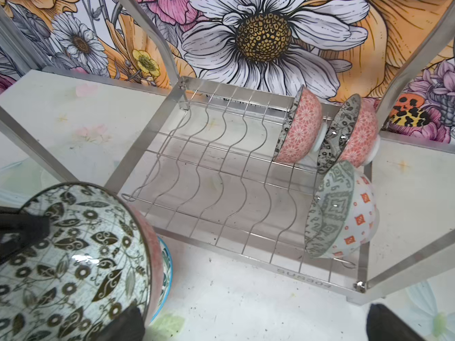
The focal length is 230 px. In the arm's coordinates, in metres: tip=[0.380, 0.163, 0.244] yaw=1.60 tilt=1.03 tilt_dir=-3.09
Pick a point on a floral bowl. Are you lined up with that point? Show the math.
Floral bowl: pixel (342, 215)
Spot straight below the gripper: (258, 333)
Gap right in the picture ≈ 0.089 m
Gap up in the picture ≈ 0.095 m
Picture right, in the arm's axes = (cos(yaw), sin(yaw)) = (cos(1.60), sin(1.60)) = (-0.029, 1.000)
Picture up, in the arm's axes = (-sin(yaw), cos(yaw)) = (-1.000, -0.029)
Move = gap right * picture right + gap up * picture up = 0.089 * (-0.029, 1.000) + 0.095 * (-1.000, -0.029) = (-0.098, 0.086) m
Goal = tip + move = (0.380, 0.163) + (-0.098, 0.086) = (0.282, 0.249) m
Distance to move = sqrt((-0.098)^2 + 0.086^2) = 0.130 m
Lined up (within 0.02 m)? 0.130 >= 0.02, so no
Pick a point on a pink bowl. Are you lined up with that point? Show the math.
Pink bowl: pixel (362, 139)
Spot straight below the gripper: (258, 333)
Gap right in the picture ≈ 0.138 m
Gap up in the picture ≈ 0.197 m
Picture right, in the arm's axes = (cos(yaw), sin(yaw)) = (cos(1.60), sin(1.60)) = (-0.029, 1.000)
Picture up, in the arm's axes = (-sin(yaw), cos(yaw)) = (-1.000, -0.029)
Move = gap right * picture right + gap up * picture up = 0.138 * (-0.029, 1.000) + 0.197 * (-1.000, -0.029) = (-0.201, 0.132) m
Goal = tip + move = (0.380, 0.163) + (-0.201, 0.132) = (0.179, 0.295) m
Distance to move = sqrt((-0.201)^2 + 0.132^2) = 0.240 m
Lined up (within 0.02 m)? 0.240 >= 0.02, so no
